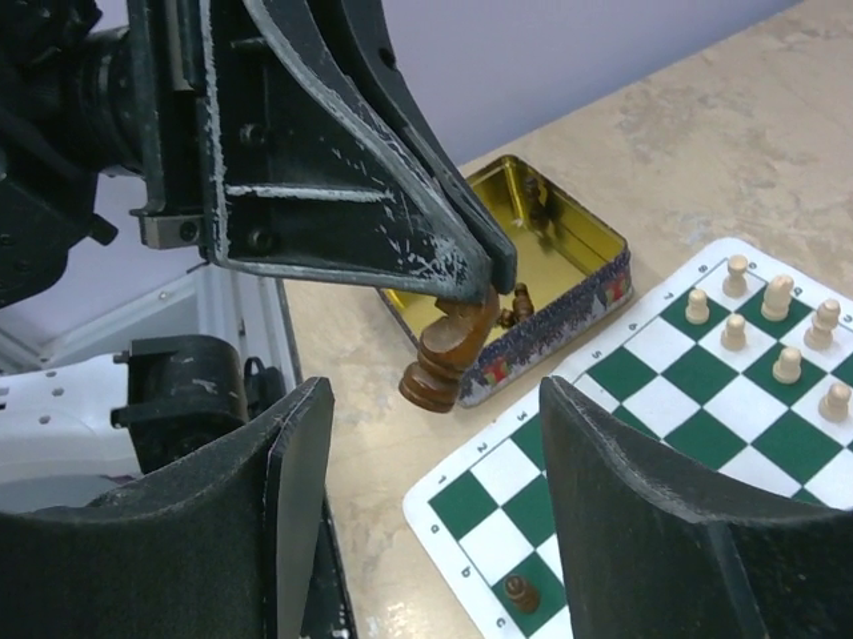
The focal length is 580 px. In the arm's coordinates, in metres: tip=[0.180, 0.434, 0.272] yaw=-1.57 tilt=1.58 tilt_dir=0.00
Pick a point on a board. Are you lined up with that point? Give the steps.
Board: at (656, 372)
Going straight down, the gripper lands at: (438, 393)
Gap right in the picture ≈ 0.082 m
Gap up in the picture ≈ 0.156 m
Picture right, in the arm's axes = (cos(yaw), sin(yaw)) = (cos(-1.57), sin(-1.57)) = (0.001, -1.000)
Picture up, in the arm's axes = (-sin(yaw), cos(yaw)) = (1.000, 0.001)
Move = gap right × picture right + gap up × picture up = 0.082 × (0.001, -1.000) + 0.156 × (1.000, 0.001) = (0.156, -0.082) m
Goal = tip + move = (0.180, 0.434) + (0.156, -0.082) = (0.336, 0.352) m
Distance to move = √(0.156² + (-0.082)²) = 0.176 m
Lined up (within 0.02 m)? 0.176 ≥ 0.02, so no
